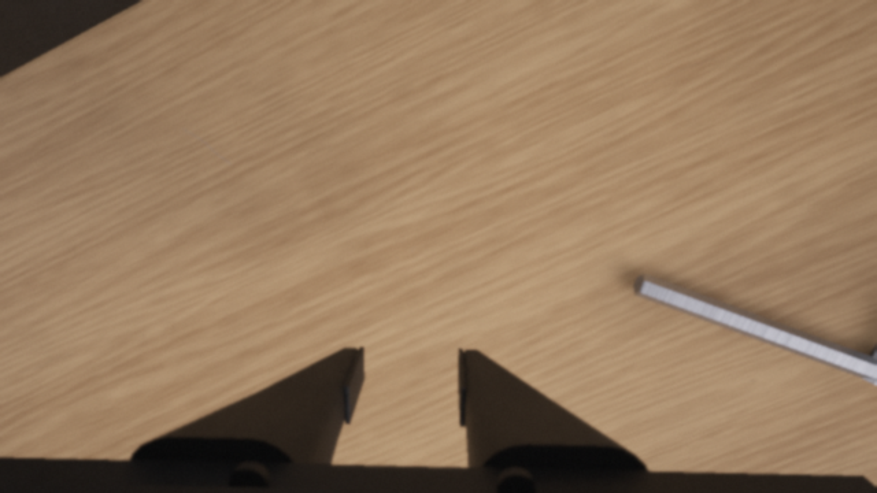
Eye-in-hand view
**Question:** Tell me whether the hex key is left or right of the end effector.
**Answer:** right

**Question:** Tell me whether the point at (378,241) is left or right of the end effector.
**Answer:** left

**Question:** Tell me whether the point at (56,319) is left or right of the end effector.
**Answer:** left

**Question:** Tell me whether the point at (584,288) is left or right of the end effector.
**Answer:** right

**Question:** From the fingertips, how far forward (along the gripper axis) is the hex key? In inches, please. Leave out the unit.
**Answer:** 1.2

